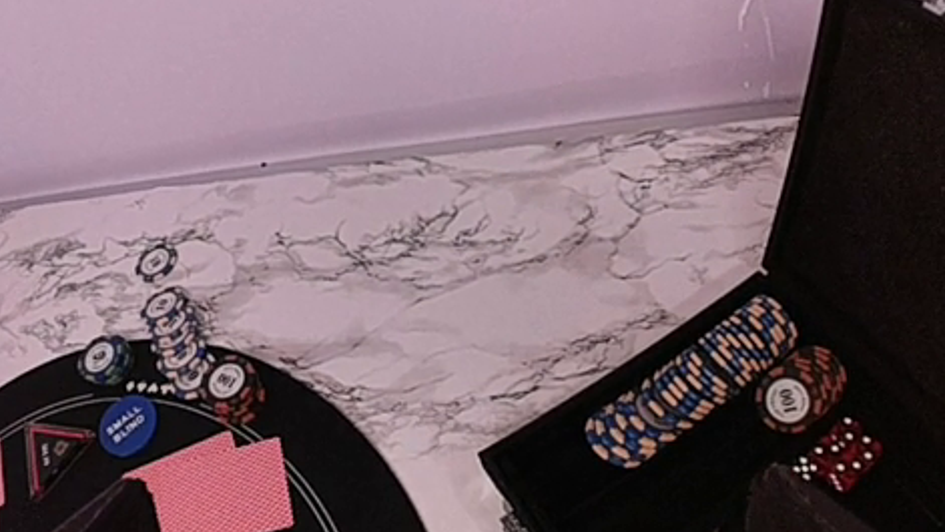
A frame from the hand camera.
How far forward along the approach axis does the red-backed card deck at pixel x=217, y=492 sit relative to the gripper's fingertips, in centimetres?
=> ~20.1 cm
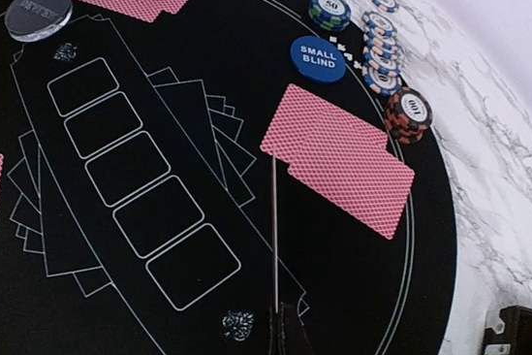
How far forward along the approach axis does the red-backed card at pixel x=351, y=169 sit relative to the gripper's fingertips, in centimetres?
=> ~14.1 cm
